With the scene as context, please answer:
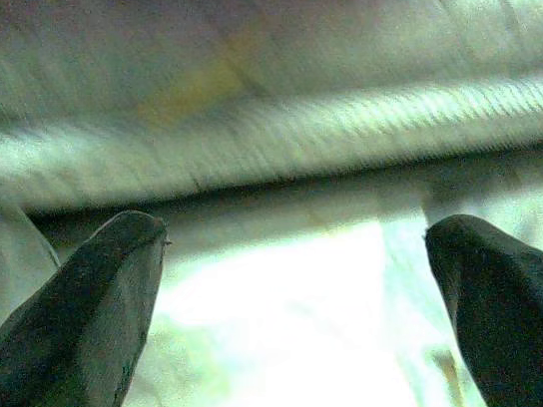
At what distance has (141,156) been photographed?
0.200 metres

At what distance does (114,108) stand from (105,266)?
10.9 cm

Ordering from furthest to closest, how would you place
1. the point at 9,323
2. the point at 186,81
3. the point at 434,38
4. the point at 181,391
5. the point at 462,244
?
the point at 181,391
the point at 434,38
the point at 186,81
the point at 462,244
the point at 9,323

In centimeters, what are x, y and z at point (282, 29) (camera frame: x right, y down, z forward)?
(0.4, -6.5, 15.2)

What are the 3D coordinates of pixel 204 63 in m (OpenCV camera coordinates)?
(-0.025, -0.053, 0.153)

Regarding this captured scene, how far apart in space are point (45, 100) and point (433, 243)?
141 mm

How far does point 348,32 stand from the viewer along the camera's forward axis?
163mm

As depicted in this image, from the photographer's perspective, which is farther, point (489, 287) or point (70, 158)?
point (70, 158)

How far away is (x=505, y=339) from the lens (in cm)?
7.1

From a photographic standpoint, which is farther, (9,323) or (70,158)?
(70,158)

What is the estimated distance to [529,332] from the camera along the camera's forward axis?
0.212 ft

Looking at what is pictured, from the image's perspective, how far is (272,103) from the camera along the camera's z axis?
18.5 centimetres

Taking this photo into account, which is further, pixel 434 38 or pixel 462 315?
pixel 434 38

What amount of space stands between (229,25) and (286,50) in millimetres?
26

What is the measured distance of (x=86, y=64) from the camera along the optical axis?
0.141 m

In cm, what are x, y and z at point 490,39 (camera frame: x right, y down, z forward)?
(10.2, -7.7, 19.1)

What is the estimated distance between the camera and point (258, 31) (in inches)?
5.90

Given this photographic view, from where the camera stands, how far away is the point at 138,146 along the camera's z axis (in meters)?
0.190

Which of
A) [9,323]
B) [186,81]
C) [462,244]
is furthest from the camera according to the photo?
[186,81]

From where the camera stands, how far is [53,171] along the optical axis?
0.626 ft
